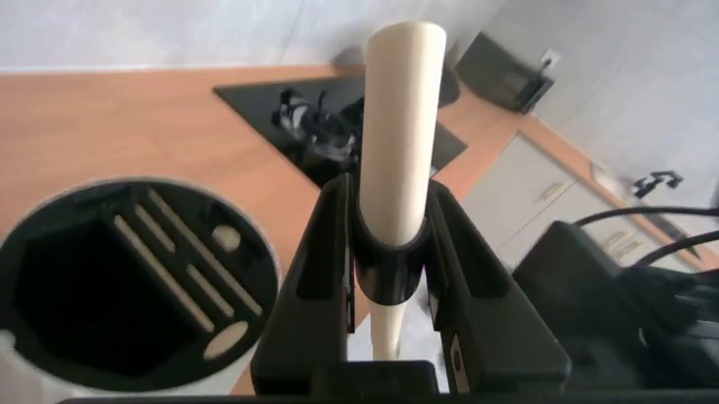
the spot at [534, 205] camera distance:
175.9 cm
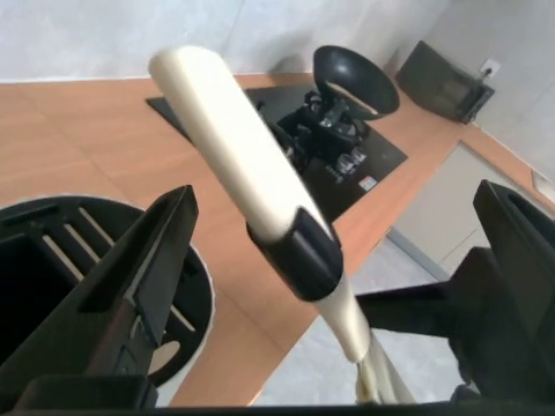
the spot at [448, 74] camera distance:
149.8 cm
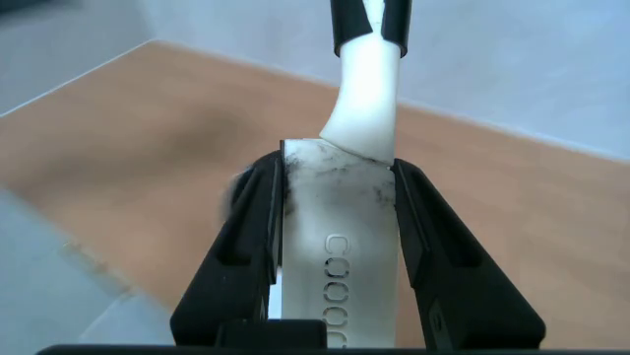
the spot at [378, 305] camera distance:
13.1 cm
